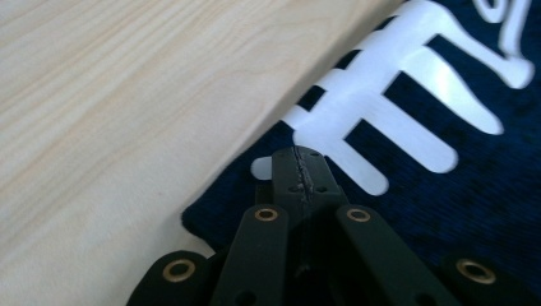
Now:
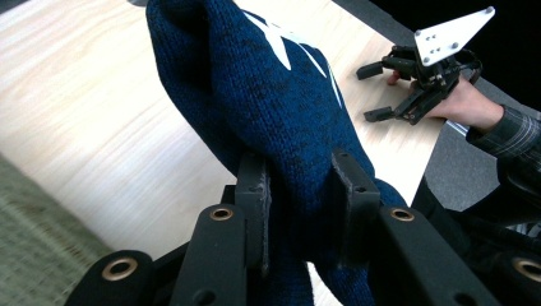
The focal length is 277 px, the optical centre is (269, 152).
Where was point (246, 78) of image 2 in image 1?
moved
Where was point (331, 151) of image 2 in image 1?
moved
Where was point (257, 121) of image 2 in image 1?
moved
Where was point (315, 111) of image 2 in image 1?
moved
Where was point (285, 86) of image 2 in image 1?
moved
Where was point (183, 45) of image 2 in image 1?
moved
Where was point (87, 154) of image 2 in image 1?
out of view
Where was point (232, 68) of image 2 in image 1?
moved
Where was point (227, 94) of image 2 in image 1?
moved
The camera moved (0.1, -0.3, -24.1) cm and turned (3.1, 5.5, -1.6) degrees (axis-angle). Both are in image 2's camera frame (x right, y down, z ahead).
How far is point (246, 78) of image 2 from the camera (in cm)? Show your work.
Same point in image 1: it moved, so can't triangulate
Depth ≈ 8.3 cm
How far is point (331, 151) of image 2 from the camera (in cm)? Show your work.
Same point in image 1: it moved, so can't triangulate
Depth ≈ 10.2 cm
